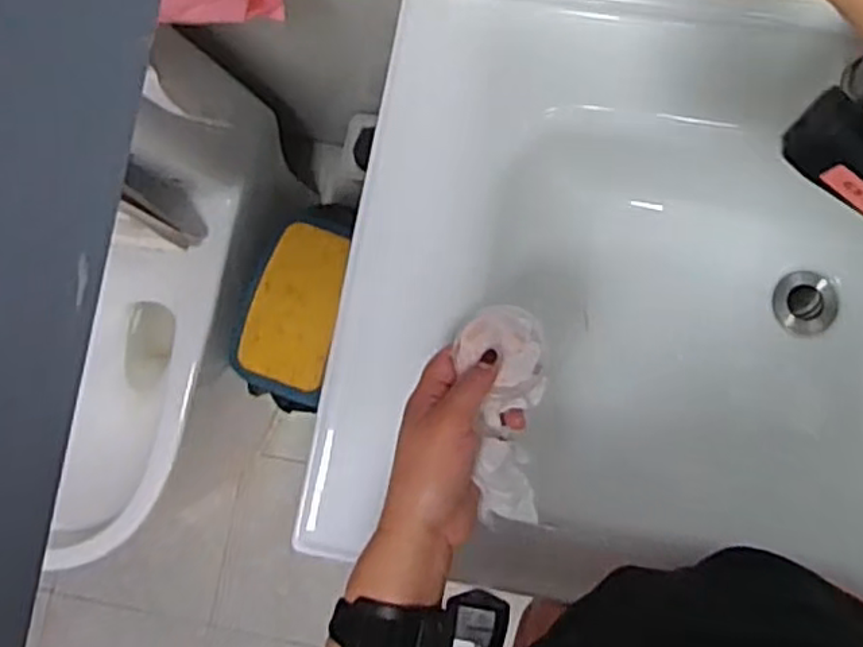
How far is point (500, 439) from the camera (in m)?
0.515
